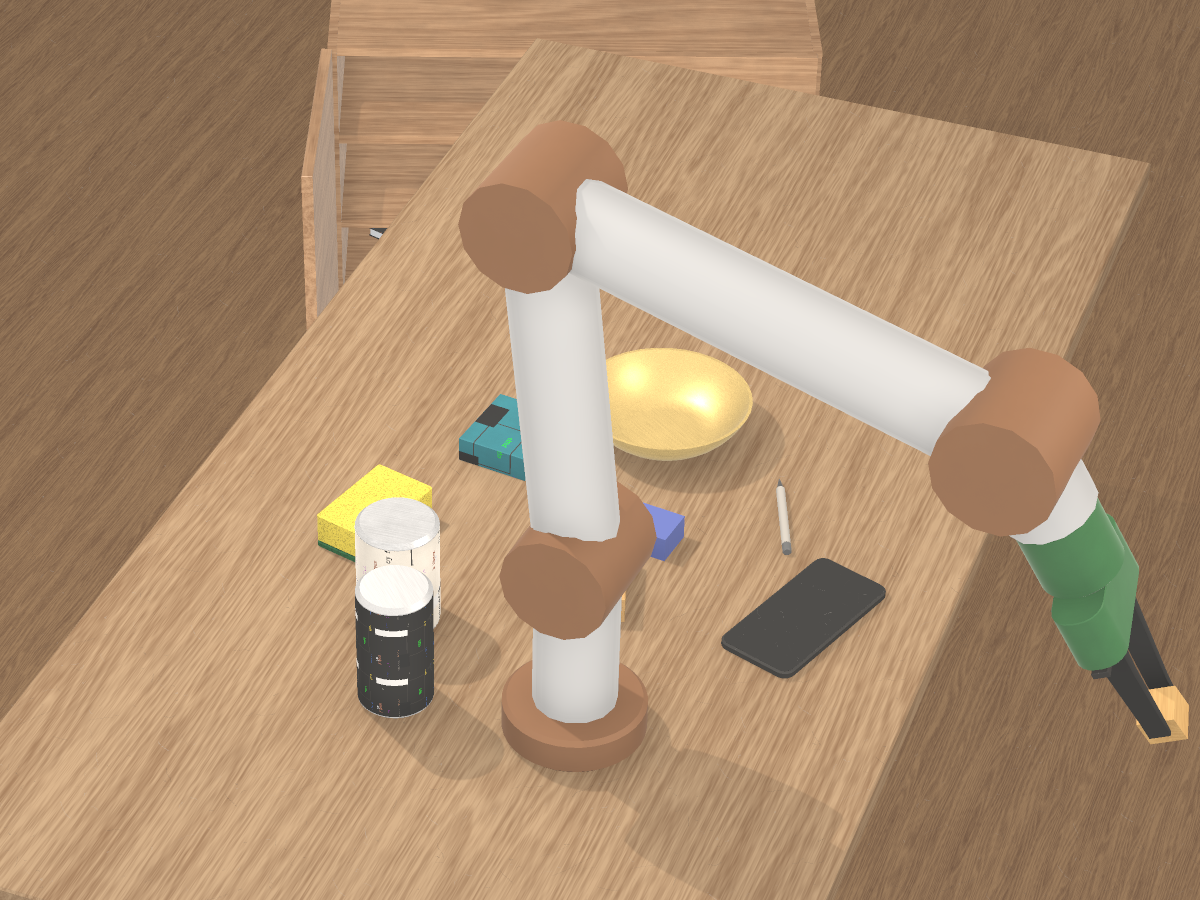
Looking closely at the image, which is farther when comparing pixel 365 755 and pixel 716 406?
pixel 716 406

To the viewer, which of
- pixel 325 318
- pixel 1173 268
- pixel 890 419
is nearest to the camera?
pixel 890 419

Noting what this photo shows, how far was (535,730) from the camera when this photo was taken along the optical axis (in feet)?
8.921

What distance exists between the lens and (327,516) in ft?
9.655

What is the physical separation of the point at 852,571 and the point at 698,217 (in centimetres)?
61.8

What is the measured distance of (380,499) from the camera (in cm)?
296.5

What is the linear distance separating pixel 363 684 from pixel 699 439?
0.497 m

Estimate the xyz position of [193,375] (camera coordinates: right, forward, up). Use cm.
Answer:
(-59.7, 476.3, 10.9)

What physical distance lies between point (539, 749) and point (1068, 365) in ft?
2.080

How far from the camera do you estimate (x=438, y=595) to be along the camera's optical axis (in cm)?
286.1

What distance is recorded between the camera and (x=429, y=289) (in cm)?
331.0

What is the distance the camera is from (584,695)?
271.0 centimetres

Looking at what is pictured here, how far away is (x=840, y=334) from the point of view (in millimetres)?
2346

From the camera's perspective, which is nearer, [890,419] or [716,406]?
[890,419]

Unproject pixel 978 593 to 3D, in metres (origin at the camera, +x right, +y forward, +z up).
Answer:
(0.514, 4.400, -0.195)

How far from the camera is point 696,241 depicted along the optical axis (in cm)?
240.7

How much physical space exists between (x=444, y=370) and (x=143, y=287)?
1840 millimetres
